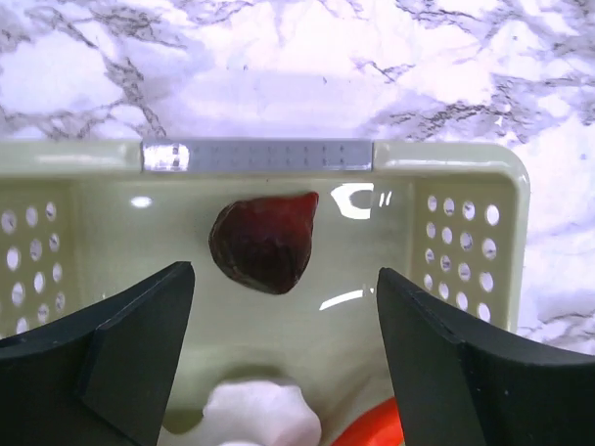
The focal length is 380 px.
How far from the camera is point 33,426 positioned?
2.51 inches

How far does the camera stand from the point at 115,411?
90 millimetres

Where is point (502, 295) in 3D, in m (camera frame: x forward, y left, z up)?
(0.159, -0.086, -0.031)

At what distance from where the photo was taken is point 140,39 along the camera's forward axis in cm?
19.8

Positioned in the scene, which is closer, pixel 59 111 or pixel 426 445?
pixel 426 445

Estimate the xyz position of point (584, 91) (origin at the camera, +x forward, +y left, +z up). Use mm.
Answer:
(240, -181, 83)

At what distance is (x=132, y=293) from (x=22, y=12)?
171 mm

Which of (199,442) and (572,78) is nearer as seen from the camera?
(199,442)

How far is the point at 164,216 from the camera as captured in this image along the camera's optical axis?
0.21 m

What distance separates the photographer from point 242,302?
0.730 ft

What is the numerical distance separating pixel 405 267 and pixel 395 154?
11.5cm

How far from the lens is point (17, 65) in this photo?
0.19 m

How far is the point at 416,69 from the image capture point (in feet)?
0.73

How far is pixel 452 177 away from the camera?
17.5 centimetres

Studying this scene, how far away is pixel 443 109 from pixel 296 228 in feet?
0.40

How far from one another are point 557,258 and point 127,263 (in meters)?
0.27

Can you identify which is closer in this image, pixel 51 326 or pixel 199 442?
pixel 51 326

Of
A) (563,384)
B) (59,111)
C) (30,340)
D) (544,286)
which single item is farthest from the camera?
(544,286)

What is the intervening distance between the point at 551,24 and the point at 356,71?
12.6cm

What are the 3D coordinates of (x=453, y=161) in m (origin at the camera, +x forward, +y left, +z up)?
(0.142, -0.058, 0.023)

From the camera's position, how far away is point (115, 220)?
0.20m

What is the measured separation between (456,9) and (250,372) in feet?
0.80

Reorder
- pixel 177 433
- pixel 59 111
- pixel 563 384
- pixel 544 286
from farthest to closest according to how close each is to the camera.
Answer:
pixel 544 286 → pixel 177 433 → pixel 59 111 → pixel 563 384
